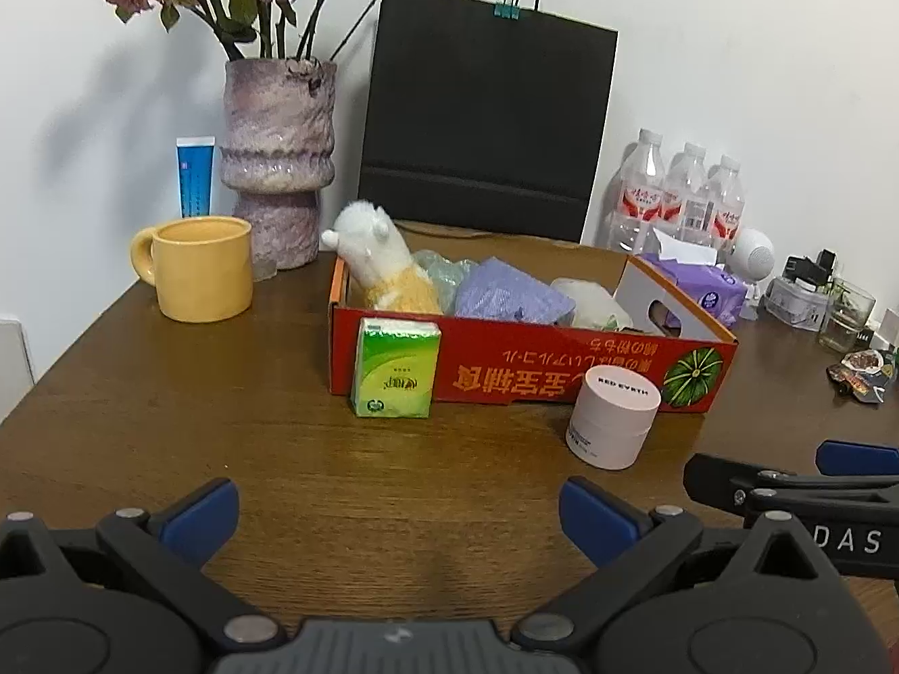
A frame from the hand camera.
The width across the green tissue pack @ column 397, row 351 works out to 51 mm.
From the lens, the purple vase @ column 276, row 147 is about 481 mm away.
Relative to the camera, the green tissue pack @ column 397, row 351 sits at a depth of 316 mm.
